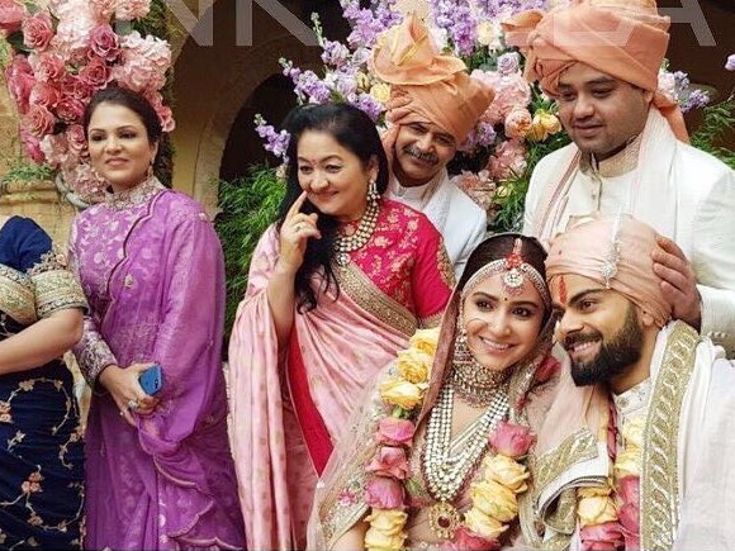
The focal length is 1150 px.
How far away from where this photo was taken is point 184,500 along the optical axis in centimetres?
324

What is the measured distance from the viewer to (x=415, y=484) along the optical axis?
2.77 m

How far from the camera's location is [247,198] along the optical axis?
5400 mm

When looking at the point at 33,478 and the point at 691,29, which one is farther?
the point at 691,29

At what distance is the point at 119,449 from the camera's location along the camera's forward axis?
333 centimetres

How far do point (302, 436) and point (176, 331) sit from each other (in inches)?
18.2

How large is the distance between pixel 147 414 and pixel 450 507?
0.96 m

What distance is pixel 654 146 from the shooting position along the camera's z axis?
3026 millimetres

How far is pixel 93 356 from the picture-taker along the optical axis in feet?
10.7

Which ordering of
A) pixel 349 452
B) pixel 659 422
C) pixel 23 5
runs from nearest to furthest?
1. pixel 659 422
2. pixel 349 452
3. pixel 23 5

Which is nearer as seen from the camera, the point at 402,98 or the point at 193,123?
the point at 402,98

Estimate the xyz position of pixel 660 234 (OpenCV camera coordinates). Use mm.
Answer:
(697, -96, 2747)

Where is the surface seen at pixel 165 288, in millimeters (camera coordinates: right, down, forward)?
(-581, 36, 3284)

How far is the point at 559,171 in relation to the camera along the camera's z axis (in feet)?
10.6

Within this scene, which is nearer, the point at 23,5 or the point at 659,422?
the point at 659,422

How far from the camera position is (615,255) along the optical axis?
98.8 inches

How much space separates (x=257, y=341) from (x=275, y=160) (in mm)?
7253

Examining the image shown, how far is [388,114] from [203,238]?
0.67 metres

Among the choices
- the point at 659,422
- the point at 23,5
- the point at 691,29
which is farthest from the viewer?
the point at 691,29

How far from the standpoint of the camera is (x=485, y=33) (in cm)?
368

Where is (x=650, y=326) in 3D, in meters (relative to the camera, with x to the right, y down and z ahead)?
(0.63, 0.11, 2.56)

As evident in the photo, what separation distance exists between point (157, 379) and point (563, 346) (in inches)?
46.7

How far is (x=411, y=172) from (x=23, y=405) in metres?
1.30
